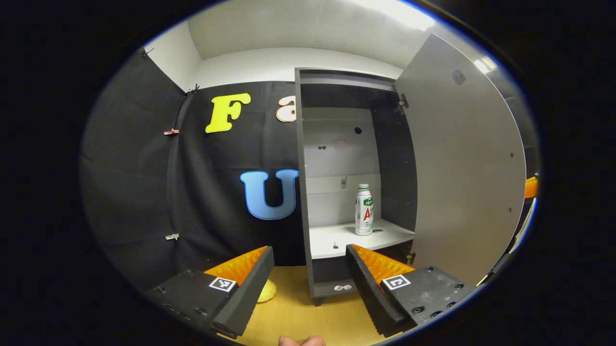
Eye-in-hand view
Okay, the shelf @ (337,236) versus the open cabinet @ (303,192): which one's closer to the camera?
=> the open cabinet
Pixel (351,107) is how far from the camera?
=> 641 millimetres
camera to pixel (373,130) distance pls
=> 672 millimetres
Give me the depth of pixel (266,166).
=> 818 millimetres
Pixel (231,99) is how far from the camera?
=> 780 millimetres
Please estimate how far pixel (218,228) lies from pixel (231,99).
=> 895 millimetres
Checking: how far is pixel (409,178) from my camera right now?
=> 433 millimetres
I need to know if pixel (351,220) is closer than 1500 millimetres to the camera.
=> yep
